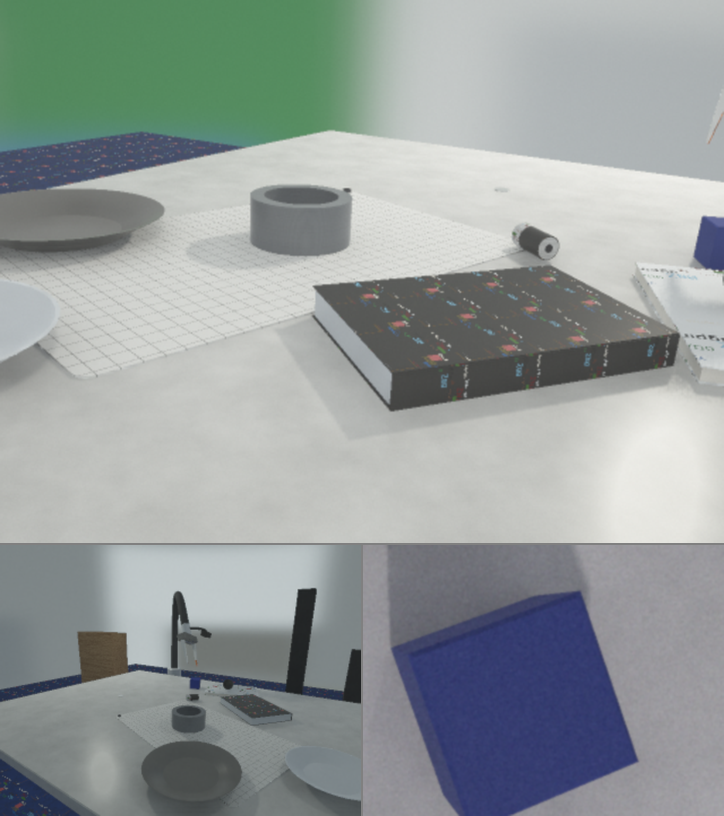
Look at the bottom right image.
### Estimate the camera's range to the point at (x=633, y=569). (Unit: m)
0.260m.

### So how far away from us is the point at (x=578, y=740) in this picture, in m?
0.209m.

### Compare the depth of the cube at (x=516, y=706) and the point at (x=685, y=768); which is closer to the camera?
The cube at (x=516, y=706).

